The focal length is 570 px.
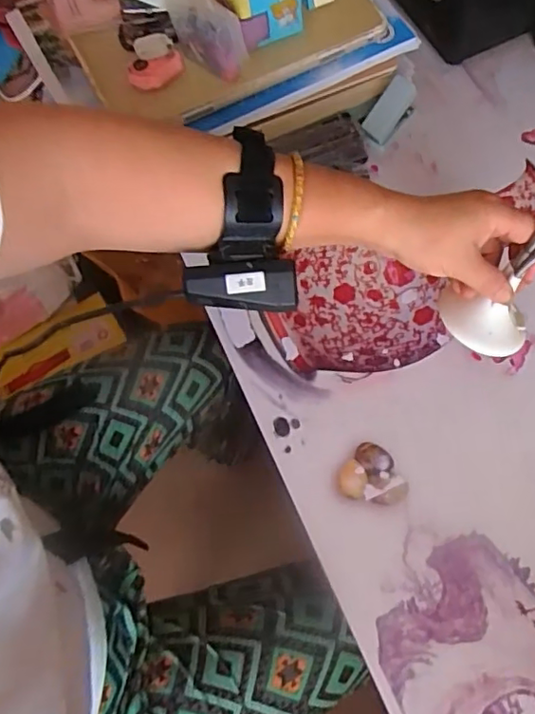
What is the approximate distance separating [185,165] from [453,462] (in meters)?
0.28

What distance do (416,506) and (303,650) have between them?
0.24 m

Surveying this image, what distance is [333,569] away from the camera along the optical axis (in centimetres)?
41.1

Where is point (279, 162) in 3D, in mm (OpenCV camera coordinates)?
(9, -122, 346)

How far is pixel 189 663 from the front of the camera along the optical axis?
562 millimetres

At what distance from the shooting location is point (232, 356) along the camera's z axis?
1.536 feet

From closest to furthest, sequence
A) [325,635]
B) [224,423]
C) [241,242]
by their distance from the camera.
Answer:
[241,242], [325,635], [224,423]

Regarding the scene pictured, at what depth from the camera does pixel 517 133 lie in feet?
1.61

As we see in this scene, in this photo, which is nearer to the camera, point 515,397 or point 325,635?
point 515,397

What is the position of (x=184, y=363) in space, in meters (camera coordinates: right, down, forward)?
(-0.091, 0.002, 0.710)

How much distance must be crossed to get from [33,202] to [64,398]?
367 mm

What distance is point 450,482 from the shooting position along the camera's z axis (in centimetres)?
41.7

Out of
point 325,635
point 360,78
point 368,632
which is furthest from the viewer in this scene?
point 325,635

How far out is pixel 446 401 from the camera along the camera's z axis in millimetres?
433

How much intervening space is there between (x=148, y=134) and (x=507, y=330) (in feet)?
0.91

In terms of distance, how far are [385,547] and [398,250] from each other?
20.8 cm

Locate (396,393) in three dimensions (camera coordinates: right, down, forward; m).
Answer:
(0.103, 0.027, 0.441)

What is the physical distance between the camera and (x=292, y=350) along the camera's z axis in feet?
1.52

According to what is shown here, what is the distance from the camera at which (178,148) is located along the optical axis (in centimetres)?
32.9

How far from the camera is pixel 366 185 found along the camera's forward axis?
0.35 meters

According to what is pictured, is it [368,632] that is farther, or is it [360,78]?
[360,78]

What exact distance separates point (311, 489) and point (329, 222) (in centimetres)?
19.5

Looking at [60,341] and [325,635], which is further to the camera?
[60,341]
